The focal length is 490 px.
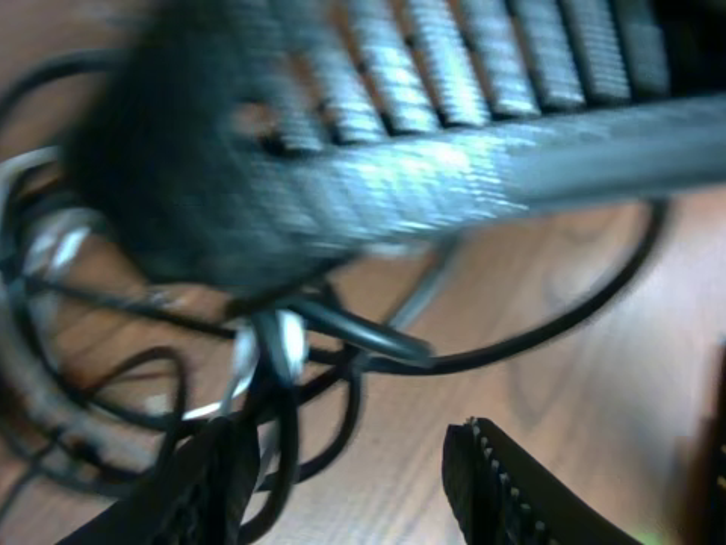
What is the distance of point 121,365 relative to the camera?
23.3cm

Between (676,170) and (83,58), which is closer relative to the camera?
(676,170)

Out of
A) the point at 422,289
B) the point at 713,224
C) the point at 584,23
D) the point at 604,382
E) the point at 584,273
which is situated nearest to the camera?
the point at 584,23

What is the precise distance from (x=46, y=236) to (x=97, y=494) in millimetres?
124

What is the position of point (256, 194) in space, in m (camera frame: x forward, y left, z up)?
(0.041, 0.009, 0.007)

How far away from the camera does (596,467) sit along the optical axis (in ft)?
1.135

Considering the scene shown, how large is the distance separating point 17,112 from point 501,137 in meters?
0.293

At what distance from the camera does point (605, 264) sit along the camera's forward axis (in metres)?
0.434

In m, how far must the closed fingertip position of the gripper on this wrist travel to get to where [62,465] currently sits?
0.177

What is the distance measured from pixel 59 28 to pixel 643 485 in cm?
49.1

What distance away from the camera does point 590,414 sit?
1.189 feet

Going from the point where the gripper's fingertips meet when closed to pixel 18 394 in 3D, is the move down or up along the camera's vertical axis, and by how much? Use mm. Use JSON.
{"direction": "down", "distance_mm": 20}

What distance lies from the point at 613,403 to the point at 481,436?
34.9cm

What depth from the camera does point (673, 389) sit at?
16.33 inches

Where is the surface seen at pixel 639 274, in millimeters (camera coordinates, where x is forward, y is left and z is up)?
(450, -250, -2)

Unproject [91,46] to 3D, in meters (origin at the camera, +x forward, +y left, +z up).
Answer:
(0.285, 0.161, 0.134)

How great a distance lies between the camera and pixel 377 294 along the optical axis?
314 mm

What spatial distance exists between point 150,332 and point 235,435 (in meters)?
0.184

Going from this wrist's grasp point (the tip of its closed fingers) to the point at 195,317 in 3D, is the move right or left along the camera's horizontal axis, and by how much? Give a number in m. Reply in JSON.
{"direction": "left", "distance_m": 0.085}

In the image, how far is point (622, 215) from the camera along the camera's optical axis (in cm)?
47.3

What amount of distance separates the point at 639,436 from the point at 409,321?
212 millimetres

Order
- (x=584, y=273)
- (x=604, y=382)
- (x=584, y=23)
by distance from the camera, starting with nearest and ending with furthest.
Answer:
(x=584, y=23) < (x=604, y=382) < (x=584, y=273)

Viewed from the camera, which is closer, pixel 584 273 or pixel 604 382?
pixel 604 382

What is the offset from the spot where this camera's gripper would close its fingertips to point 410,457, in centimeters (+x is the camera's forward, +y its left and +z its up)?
(18.9, -3.1, -7.3)

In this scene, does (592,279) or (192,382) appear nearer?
(192,382)

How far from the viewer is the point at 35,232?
0.236 m

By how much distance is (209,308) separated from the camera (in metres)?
0.263
